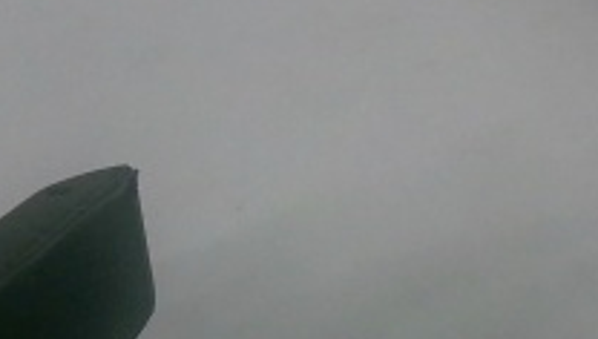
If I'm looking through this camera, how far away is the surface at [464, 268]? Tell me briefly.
Depth: 0.136 m.

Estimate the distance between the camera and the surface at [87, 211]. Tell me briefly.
About 0.081 m.

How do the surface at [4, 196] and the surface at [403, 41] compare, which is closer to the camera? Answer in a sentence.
The surface at [4, 196] is closest.

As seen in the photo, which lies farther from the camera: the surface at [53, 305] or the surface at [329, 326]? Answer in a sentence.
The surface at [329, 326] is further.

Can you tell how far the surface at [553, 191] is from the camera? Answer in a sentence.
It's roughly 0.147 m from the lens.

